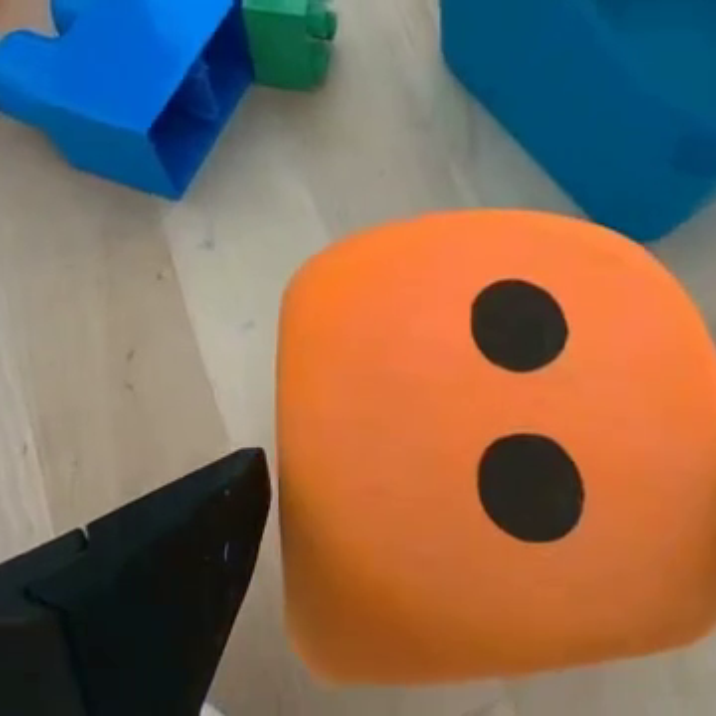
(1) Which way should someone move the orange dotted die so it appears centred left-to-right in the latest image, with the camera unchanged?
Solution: left
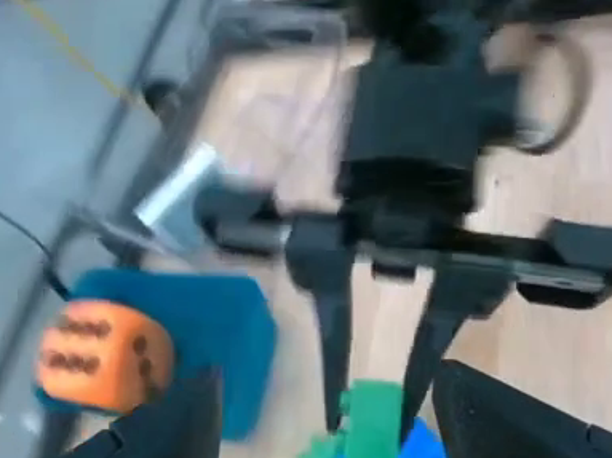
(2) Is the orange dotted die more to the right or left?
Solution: left
